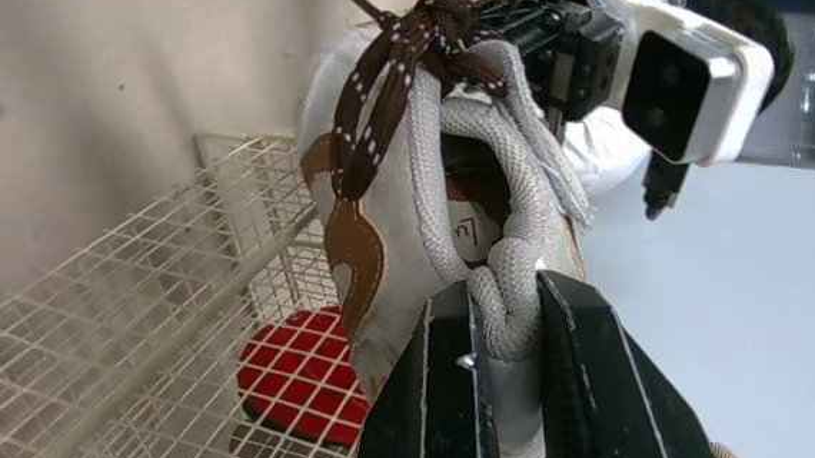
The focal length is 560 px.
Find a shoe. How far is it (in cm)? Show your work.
Pixel: (475, 199)
Edge pixels: (334, 277), (590, 210)
Apparent span = sqrt((590 - 334)**2 + (277 - 210)**2) = 265 px
True span ~ 5.6 cm
Distance from the camera = focal length * true span / apparent span = 560 * 5.6 / 265 = 11.8 cm
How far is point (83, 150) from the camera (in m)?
0.227
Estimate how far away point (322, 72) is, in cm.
14.4
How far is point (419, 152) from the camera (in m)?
0.107
